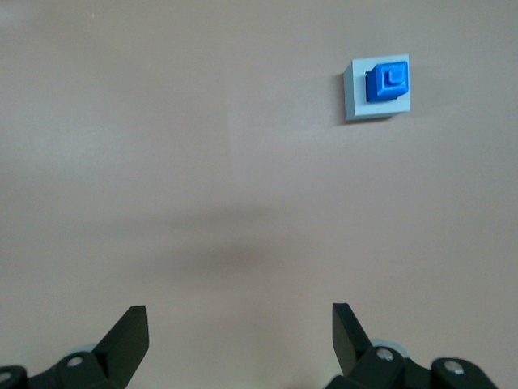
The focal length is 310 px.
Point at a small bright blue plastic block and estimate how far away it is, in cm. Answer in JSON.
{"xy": [387, 80], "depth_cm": 47.2}
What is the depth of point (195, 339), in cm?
68.0
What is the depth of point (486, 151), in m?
0.59
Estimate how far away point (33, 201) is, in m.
0.66
